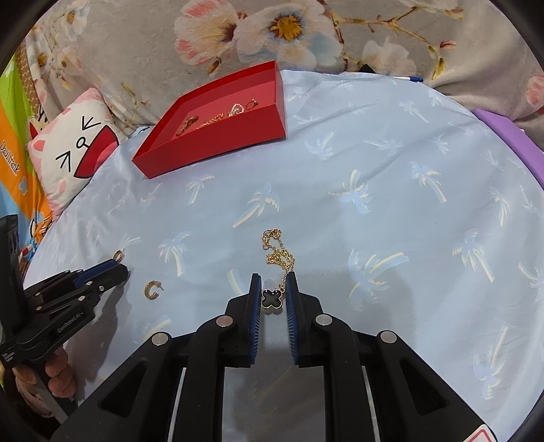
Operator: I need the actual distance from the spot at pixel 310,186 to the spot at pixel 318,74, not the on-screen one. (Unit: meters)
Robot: around 0.323 meters
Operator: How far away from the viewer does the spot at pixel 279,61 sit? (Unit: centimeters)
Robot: around 35.9 centimeters
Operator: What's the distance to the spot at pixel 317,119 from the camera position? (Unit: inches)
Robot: around 10.6 inches
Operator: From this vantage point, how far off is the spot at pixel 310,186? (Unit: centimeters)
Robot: around 19.6 centimeters
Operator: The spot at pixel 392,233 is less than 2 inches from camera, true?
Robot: no
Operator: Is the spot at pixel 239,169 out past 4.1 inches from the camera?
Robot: yes
